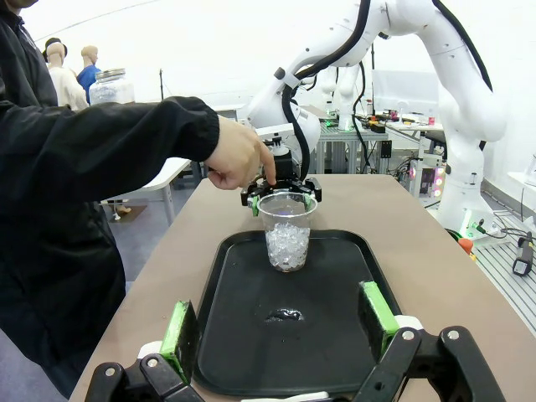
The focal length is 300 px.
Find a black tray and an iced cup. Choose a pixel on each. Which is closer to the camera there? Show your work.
Black tray: pixel (252, 356), depth: about 32.5 cm
Iced cup: pixel (286, 239), depth: about 43.7 cm
Comparison: 32.5 < 43.7
Answer: black tray
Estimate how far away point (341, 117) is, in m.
2.451
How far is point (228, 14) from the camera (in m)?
3.387
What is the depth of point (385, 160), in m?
2.434
